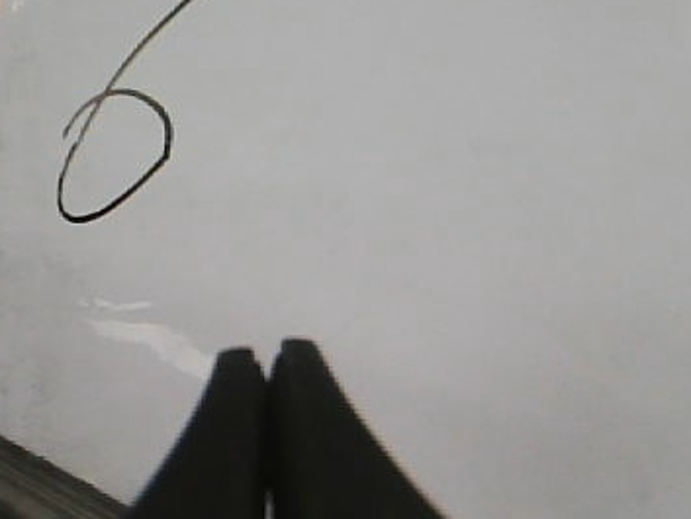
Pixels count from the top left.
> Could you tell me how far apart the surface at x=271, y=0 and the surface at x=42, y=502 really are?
17.6 cm
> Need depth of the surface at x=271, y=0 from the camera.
31.3 cm
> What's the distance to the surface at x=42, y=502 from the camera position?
30.3 cm
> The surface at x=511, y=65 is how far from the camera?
27.1 cm
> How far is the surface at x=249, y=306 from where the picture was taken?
29.1 cm
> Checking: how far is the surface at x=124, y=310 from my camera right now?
31.1 cm
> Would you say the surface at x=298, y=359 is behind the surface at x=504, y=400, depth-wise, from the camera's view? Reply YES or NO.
NO
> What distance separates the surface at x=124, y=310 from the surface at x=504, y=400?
12.8 cm
